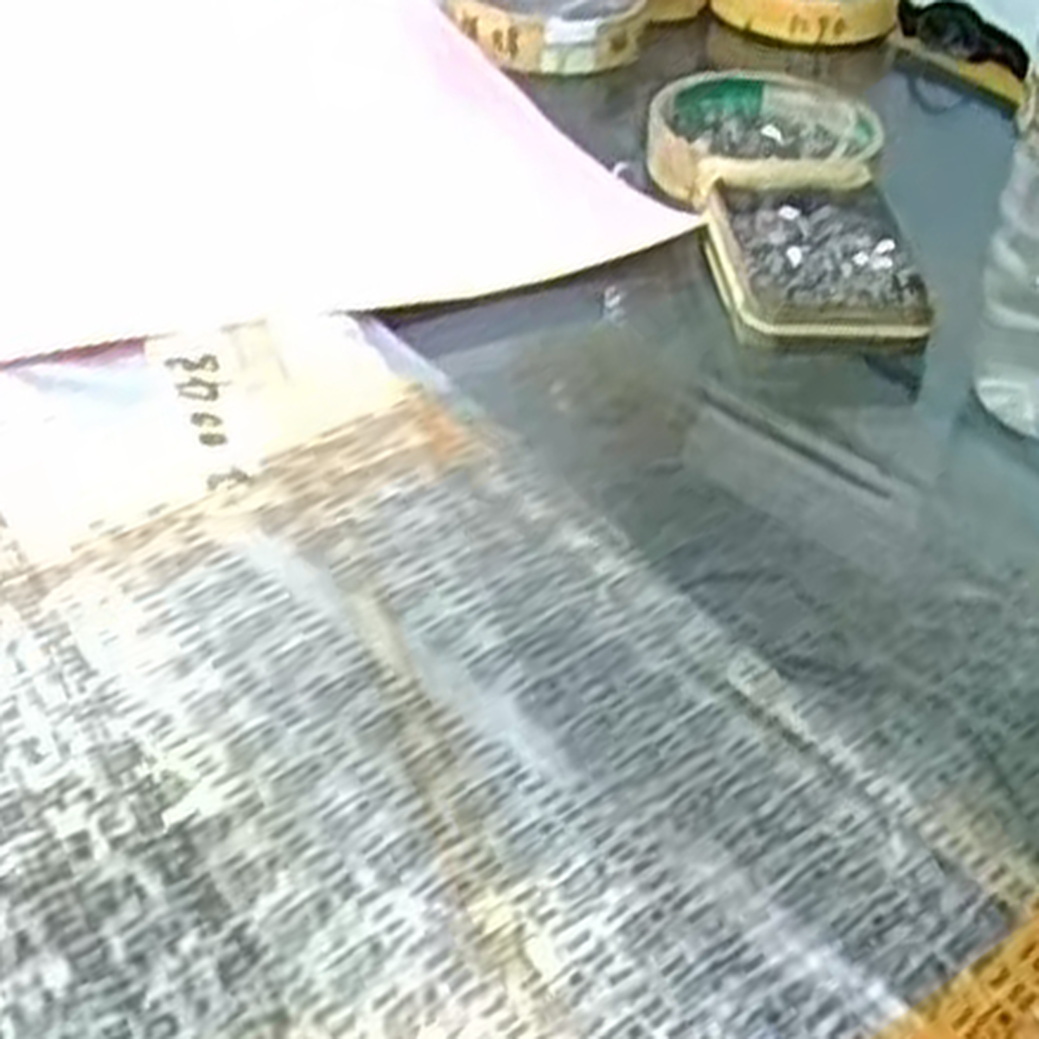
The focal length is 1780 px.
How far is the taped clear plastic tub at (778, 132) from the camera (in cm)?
65.1
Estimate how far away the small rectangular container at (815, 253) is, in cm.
57.8
